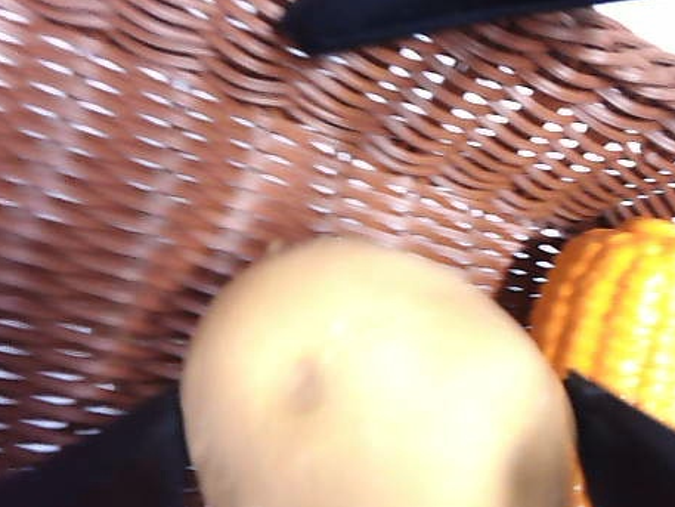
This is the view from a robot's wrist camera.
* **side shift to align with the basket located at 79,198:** Left: 7 centimetres.
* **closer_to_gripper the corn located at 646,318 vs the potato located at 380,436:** The potato.
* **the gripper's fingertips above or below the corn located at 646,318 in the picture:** Below.
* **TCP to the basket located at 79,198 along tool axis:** 4 centimetres.
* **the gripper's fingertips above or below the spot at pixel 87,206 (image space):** Below.
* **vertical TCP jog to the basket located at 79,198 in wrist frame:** Up: 3 centimetres.
